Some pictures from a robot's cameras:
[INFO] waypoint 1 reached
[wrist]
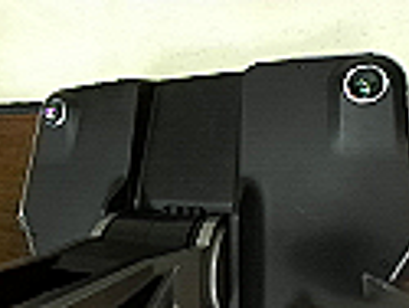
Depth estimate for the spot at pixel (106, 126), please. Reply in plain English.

Its depth is about 544 millimetres.

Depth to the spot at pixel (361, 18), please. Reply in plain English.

666 millimetres, roughly.

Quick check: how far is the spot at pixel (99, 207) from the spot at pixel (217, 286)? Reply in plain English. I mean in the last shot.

Best guess: 252 millimetres.

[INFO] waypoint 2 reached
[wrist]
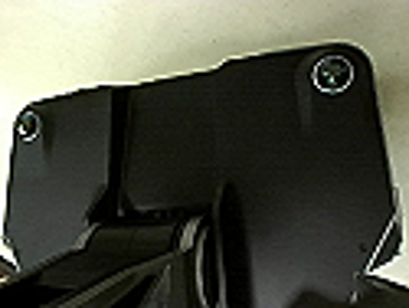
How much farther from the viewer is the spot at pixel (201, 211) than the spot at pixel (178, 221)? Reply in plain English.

About 61 millimetres.

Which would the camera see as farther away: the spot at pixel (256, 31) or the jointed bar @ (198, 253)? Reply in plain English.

The spot at pixel (256, 31) is the more distant one.

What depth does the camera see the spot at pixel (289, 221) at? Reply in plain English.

I'd say 384 millimetres.

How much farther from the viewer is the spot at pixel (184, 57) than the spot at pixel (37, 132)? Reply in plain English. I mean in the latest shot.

That's about 227 millimetres.

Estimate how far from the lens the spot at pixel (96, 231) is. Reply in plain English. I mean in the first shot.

400 millimetres from the camera.

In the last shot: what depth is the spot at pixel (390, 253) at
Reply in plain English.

About 376 millimetres.

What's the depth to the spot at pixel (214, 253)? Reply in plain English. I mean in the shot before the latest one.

Around 346 millimetres.

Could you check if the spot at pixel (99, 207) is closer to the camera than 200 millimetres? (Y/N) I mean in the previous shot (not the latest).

N

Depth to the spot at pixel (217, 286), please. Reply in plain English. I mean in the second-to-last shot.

Maybe 347 millimetres.

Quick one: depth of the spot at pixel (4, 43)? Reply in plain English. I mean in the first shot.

Its depth is about 1069 millimetres.

